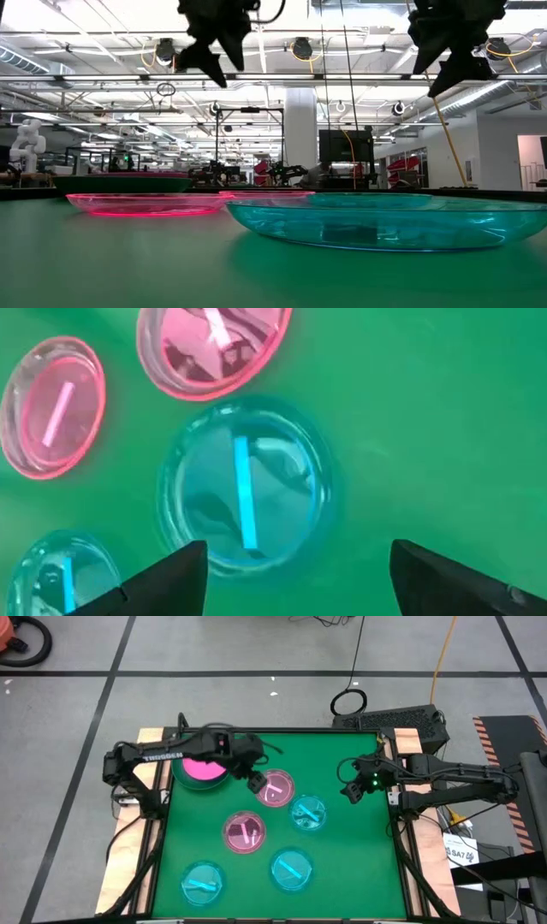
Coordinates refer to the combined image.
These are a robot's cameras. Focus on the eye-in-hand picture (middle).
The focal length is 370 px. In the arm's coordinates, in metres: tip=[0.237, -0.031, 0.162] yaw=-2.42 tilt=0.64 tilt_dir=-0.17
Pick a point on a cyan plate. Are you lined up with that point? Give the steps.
Cyan plate: at (242, 489)
Spot straight below the gripper: (377, 544)
Offset right in the image ≈ -0.107 m
Offset up in the image ≈ 0.045 m
Image right, in the arm's axes = (cos(yaw), sin(yaw)) = (cos(-2.42), sin(-2.42)) = (-0.751, -0.661)
Image up, in the arm's axes = (-sin(yaw), cos(yaw)) = (0.661, -0.751)
Move = offset right × image right + offset up × image up = -0.107 × (-0.751, -0.661) + 0.045 × (0.661, -0.751) = (0.110, 0.037) m
New position = tip + move = (0.237, -0.031) + (0.110, 0.037) = (0.347, 0.006) m
Distance to move = √(0.110² + 0.037²) = 0.116 m
Lined up (within 0.02 m)? 0.116 ≥ 0.02, so no
